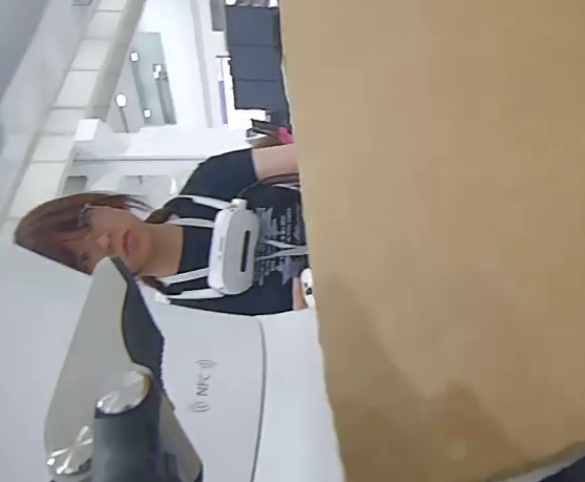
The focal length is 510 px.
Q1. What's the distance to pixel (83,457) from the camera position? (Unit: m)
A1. Roughly 0.084 meters from the viewpoint.

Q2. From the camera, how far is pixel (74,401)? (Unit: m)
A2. 0.093 meters from the camera.

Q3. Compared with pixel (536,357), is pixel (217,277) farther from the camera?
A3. Yep.

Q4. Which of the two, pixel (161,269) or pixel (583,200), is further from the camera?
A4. Pixel (161,269) is more distant.

